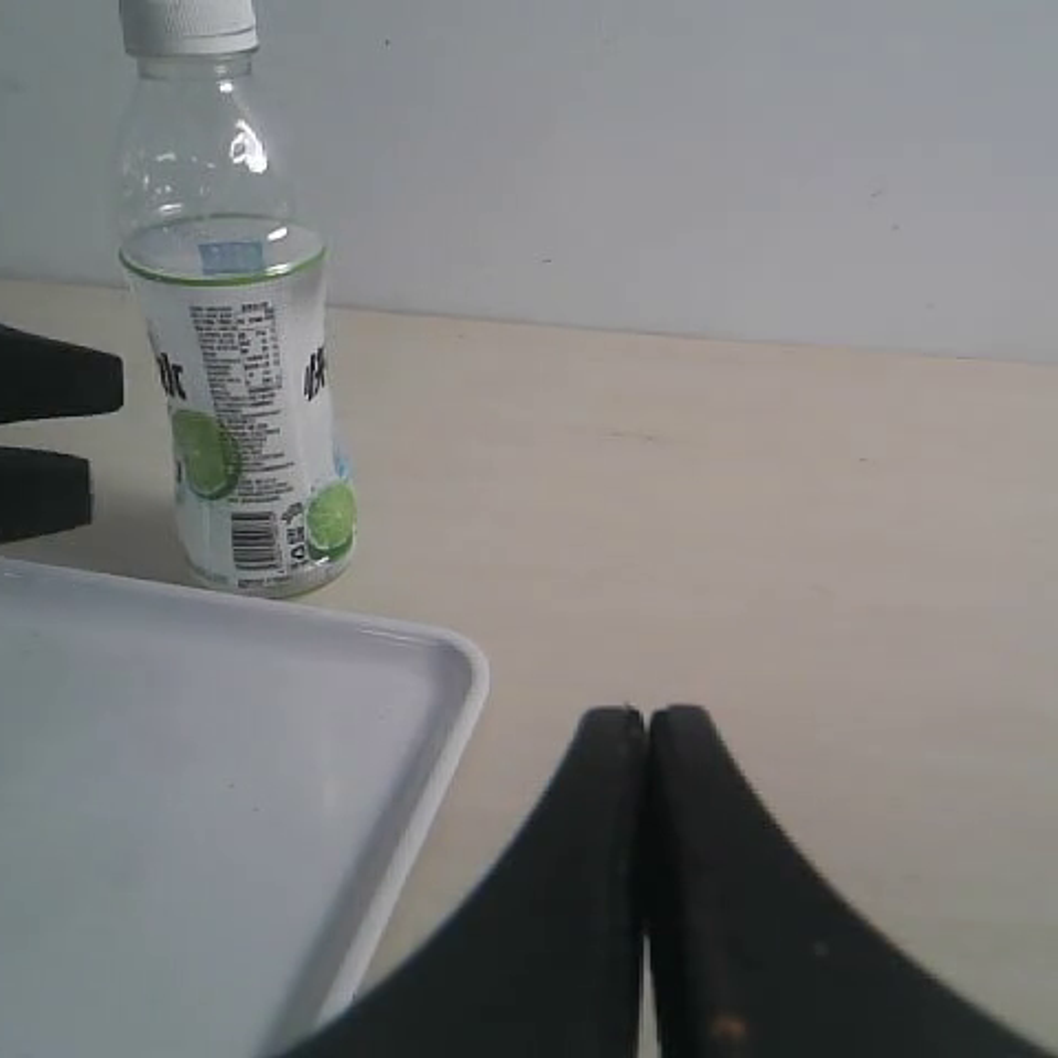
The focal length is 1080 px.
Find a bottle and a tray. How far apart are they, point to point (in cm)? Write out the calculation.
Bottle: at (230, 397), depth ≈ 40.2 cm
Tray: at (153, 774), depth ≈ 36.8 cm
Offset across the image ≈ 13.0 cm
Depth offset = 40.2 - 36.8 = 3.4 cm
Distance = sqrt(offset across the image^2 + depth offset^2) = sqrt(13.0^2 + 3.4^2) = 13.4 cm
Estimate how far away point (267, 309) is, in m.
0.386
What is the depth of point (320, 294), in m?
0.403
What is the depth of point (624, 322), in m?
0.717
